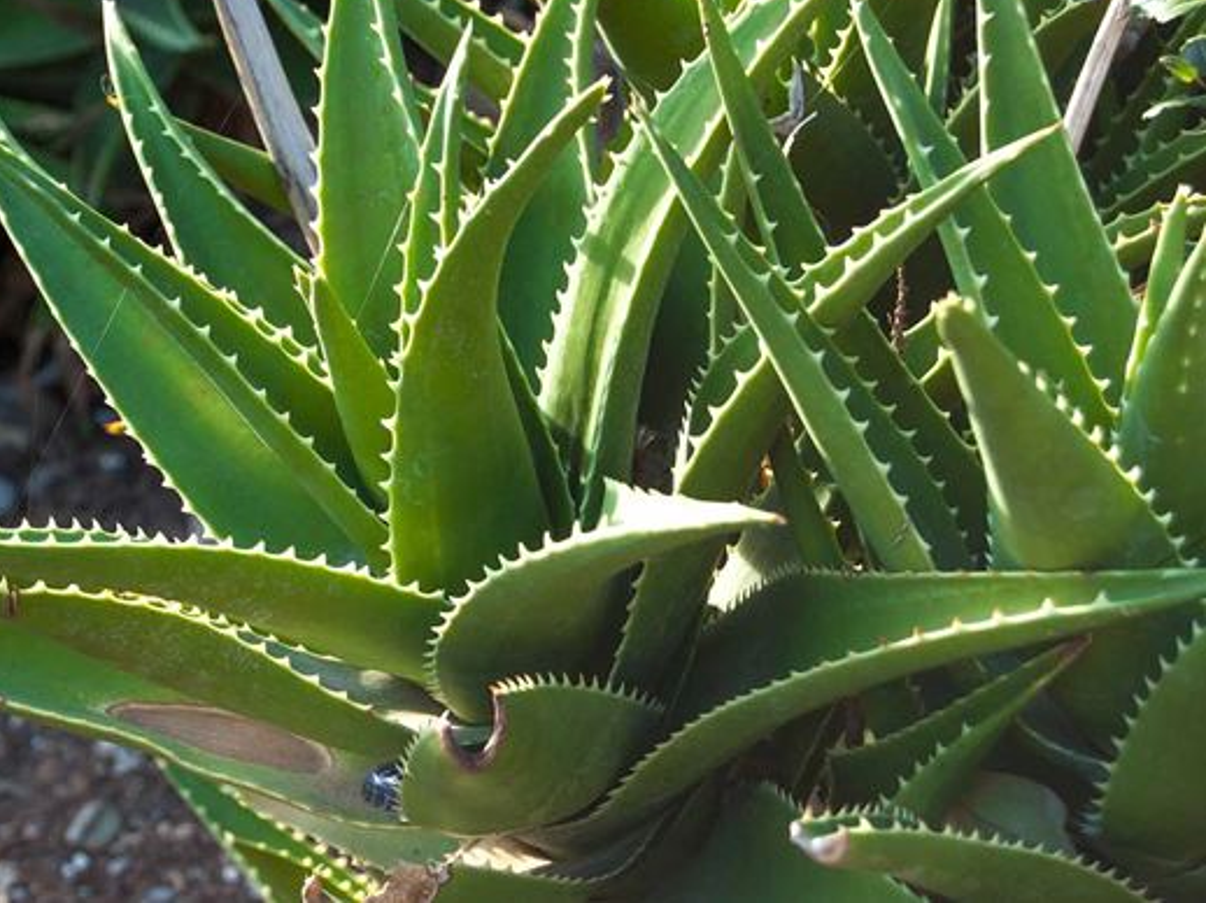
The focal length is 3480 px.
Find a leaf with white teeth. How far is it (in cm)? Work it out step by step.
Pixel: (525, 757)
Edge pixels: (403, 804), (660, 710)
Size in pixels = sqrt((660 - 403)**2 + (804 - 710)**2) = 274 px
Physical size ~ 10.1 cm
Distance from the camera = focal length * physical size / size in pixels = 3480 * 10.1 / 274 = 128.3 cm
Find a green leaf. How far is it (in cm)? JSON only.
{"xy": [178, 364], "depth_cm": 140.9}
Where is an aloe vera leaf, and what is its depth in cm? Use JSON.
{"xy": [178, 578], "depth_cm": 127.6}
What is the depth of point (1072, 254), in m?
1.314
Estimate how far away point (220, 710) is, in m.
1.380
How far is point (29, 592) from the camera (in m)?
1.287
